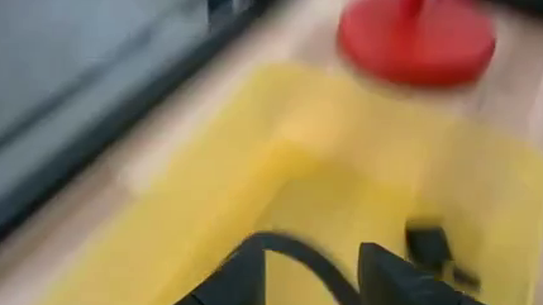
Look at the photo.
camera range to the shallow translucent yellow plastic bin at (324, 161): 12in
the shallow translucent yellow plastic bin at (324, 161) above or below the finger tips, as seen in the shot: Above
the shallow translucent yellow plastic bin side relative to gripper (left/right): Right
